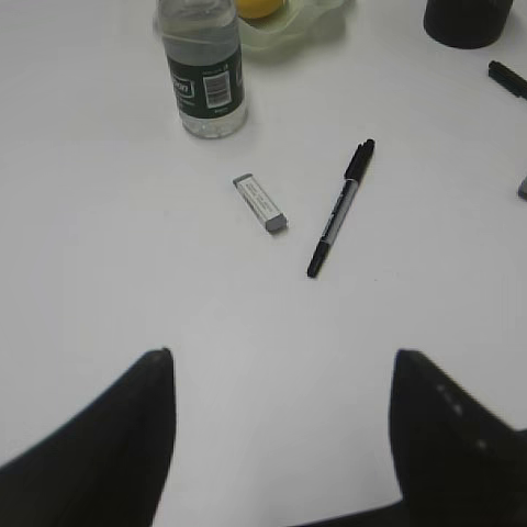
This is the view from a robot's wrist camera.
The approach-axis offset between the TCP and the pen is 29.5 cm.
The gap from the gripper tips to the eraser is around 30.1 cm.
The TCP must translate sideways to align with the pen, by 5.2 cm right.
